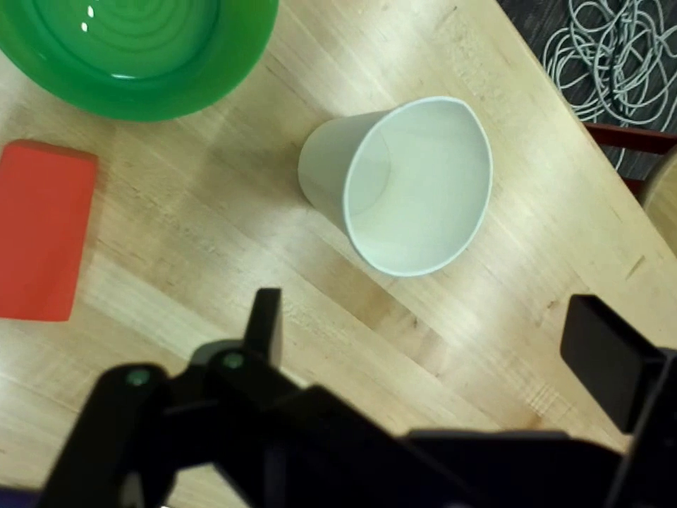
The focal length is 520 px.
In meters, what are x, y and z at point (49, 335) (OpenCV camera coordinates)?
(-0.154, 0.043, 0.273)

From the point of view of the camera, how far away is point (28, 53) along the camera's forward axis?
20.9 cm

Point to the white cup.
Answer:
(400,188)

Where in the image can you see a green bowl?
(132, 63)

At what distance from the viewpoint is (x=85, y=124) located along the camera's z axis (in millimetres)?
253

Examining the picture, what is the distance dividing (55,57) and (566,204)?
343 mm

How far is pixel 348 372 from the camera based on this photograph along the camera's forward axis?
35.6cm

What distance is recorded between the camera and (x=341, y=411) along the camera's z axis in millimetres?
90

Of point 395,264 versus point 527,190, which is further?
point 527,190

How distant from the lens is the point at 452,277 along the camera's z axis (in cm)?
37.0

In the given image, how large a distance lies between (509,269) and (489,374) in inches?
3.42

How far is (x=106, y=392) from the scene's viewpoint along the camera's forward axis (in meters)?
0.099

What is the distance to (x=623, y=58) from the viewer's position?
1.756m

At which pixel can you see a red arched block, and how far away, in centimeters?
(13,240), 22.2 centimeters

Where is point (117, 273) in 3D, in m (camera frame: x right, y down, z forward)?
(-0.119, 0.010, 0.278)

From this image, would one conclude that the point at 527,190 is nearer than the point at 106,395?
No

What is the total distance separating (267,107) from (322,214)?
0.217 ft

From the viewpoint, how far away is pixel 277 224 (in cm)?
30.7

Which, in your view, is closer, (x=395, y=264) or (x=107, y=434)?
(x=107, y=434)

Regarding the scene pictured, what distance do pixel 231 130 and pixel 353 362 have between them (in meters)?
0.174
